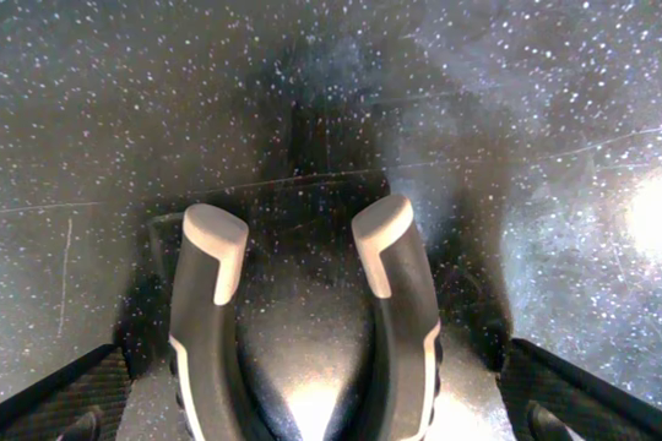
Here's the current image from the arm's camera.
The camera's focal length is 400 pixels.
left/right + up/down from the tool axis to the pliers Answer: left: 0.7 inches, then up: 1.1 inches
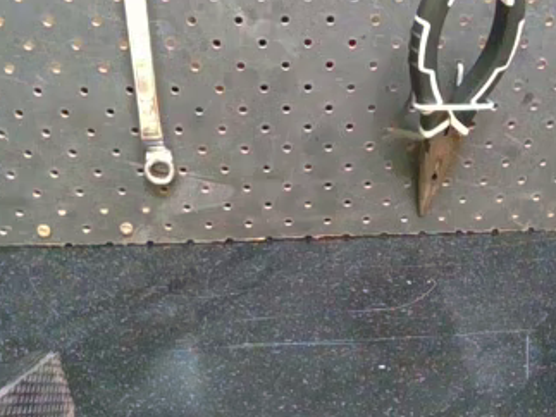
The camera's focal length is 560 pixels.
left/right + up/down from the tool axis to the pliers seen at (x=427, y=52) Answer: right: 1.5 inches, then up: 0.1 inches
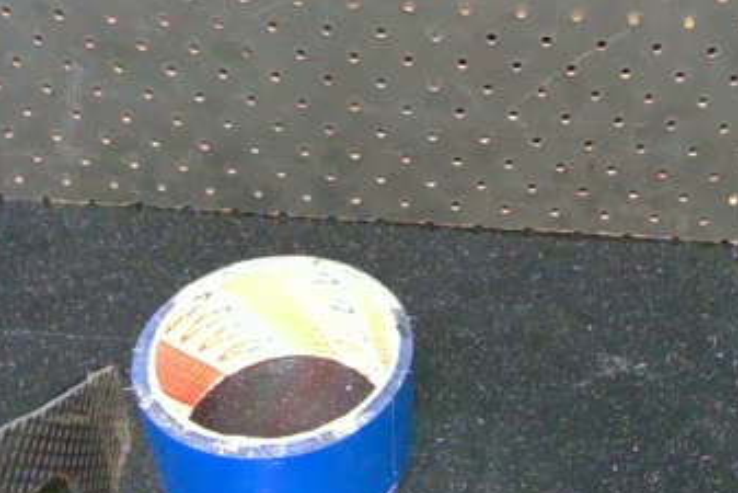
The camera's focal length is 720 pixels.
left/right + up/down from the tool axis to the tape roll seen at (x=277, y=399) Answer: left: 3.0 inches, then down: 5.6 inches
